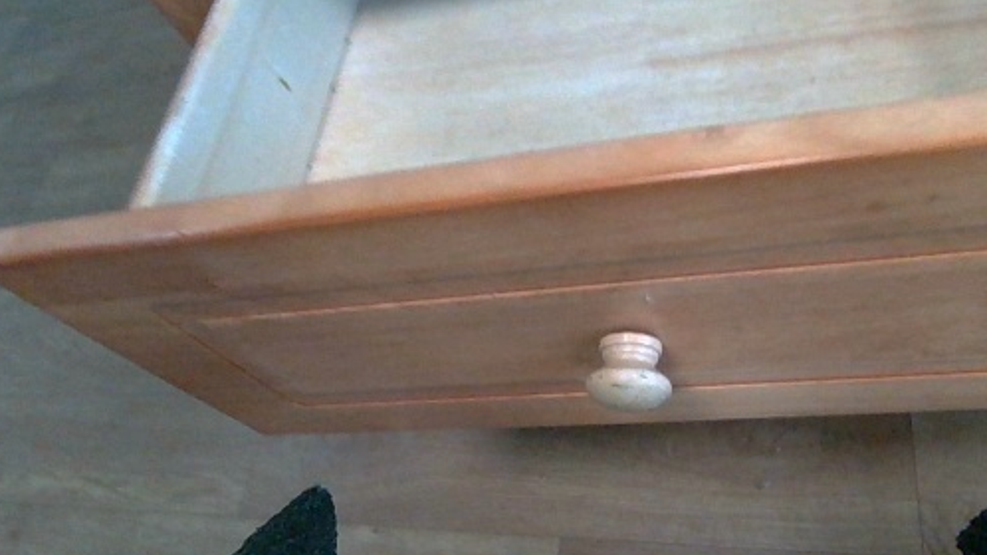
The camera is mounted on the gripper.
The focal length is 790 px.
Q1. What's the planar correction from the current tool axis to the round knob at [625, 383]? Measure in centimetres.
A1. right 0.5 cm; down 4.9 cm

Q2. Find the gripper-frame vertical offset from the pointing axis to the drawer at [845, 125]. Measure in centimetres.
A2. up 2.7 cm

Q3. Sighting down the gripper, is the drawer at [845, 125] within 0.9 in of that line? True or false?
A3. false

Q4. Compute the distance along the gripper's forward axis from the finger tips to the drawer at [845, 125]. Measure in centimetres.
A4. 8.4 cm

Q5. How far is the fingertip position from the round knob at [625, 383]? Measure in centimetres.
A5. 11.7 cm

